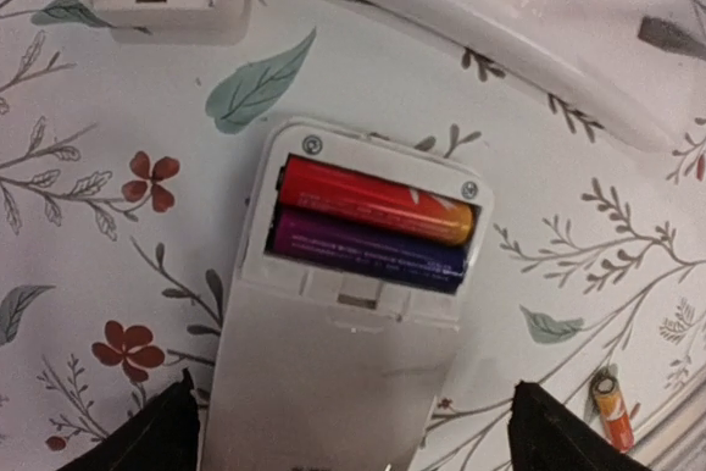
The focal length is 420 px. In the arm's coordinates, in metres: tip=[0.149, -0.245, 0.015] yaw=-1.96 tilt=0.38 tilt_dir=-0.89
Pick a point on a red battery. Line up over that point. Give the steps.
Red battery: at (316, 187)
Going straight down, the gripper lands at: (354, 407)
Gap right in the image ≈ -0.008 m
Gap up in the image ≈ 0.054 m
Image right, in the arm's axes = (cos(yaw), sin(yaw)) = (cos(-1.96), sin(-1.96)) = (-0.379, -0.925)
Image up, in the arm's axes = (-sin(yaw), cos(yaw)) = (0.925, -0.379)
Move = gap right × image right + gap up × image up = -0.008 × (-0.379, -0.925) + 0.054 × (0.925, -0.379) = (0.053, -0.013) m
New position = tip + move = (0.149, -0.245) + (0.053, -0.013) = (0.202, -0.258) m
Length of the move = √(0.053² + (-0.013)²) = 0.055 m
Lined up to begin with (within 0.02 m)? 0.055 ≥ 0.02, so no
